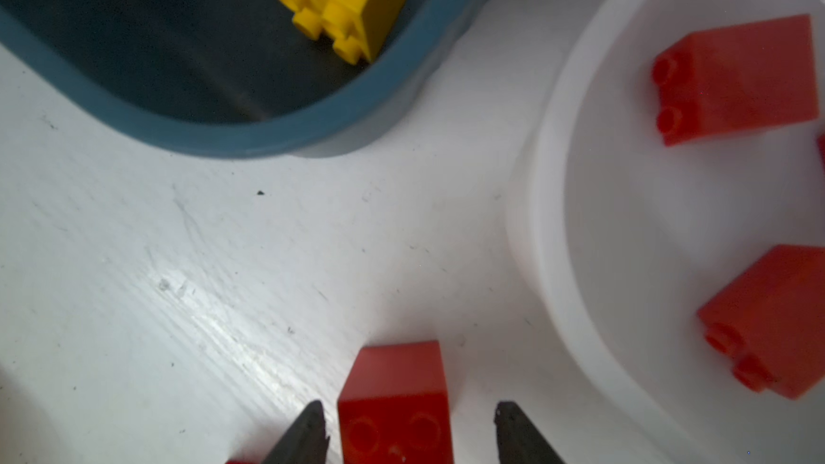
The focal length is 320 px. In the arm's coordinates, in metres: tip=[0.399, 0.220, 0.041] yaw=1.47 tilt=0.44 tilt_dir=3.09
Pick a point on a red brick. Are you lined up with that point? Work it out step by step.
Red brick: pixel (397, 447)
Going straight down, the gripper lands at: (403, 419)
Gap right in the image ≈ -0.002 m
Gap up in the image ≈ -0.004 m
Image right, in the arm's axes = (cos(yaw), sin(yaw)) = (cos(1.47), sin(1.47)) = (0.101, 0.995)
Image up, in the arm's axes = (-sin(yaw), cos(yaw)) = (-0.995, 0.101)
Move = gap right · image right + gap up · image up = -0.002 · (0.101, 0.995) + (-0.004) · (-0.995, 0.101) = (0.004, -0.002) m
New position = tip + move = (0.399, 0.220) + (0.004, -0.002) = (0.403, 0.218) m
Distance to move = √(0.004² + (-0.002)²) = 0.004 m
Lined up (within 0.02 m)? 0.004 < 0.02, so yes
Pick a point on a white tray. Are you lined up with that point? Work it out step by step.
White tray: pixel (545, 249)
Going straight down, the gripper lands at: (403, 419)
Gap right in the image ≈ 0.028 m
Gap up in the image ≈ 0.049 m
Image right, in the arm's axes = (cos(yaw), sin(yaw)) = (cos(1.47), sin(1.47)) = (0.101, 0.995)
Image up, in the arm's axes = (-sin(yaw), cos(yaw)) = (-0.995, 0.101)
Move = gap right · image right + gap up · image up = 0.028 · (0.101, 0.995) + 0.049 · (-0.995, 0.101) = (-0.046, 0.033) m
New position = tip + move = (0.399, 0.220) + (-0.046, 0.033) = (0.353, 0.253) m
Distance to move = √((-0.046)² + 0.033²) = 0.057 m
Lined up (within 0.02 m)? 0.057 ≥ 0.02, so no
